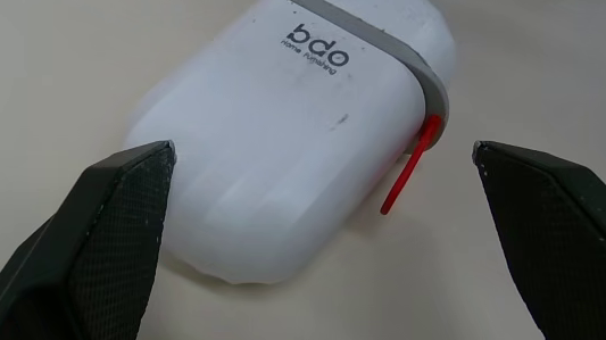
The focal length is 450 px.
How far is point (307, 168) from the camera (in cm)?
10.4
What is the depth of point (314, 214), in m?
0.102
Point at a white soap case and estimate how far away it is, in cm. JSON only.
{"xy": [290, 115], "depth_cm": 11.2}
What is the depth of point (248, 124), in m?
0.110
